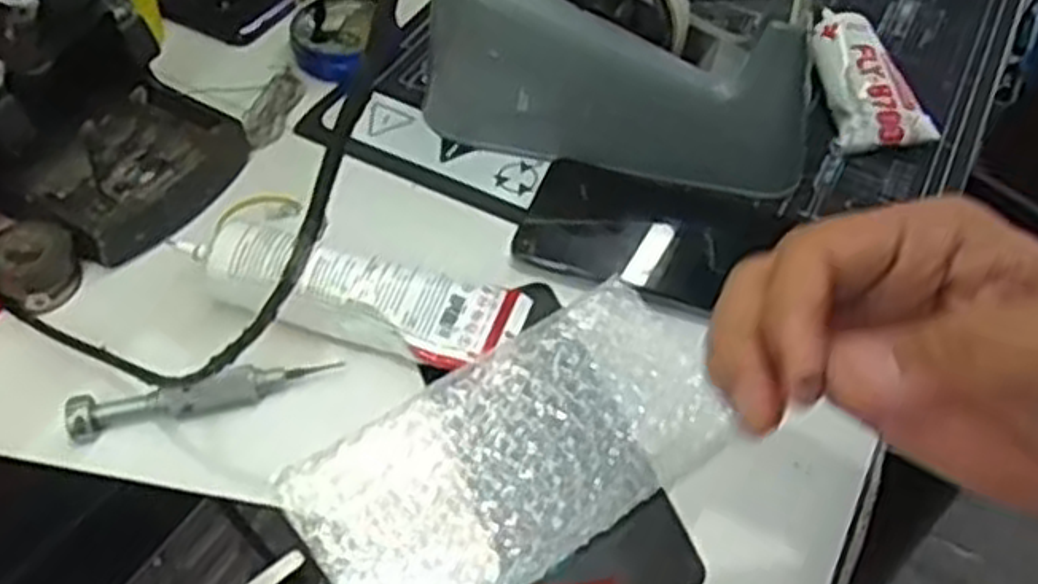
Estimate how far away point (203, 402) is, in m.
0.417
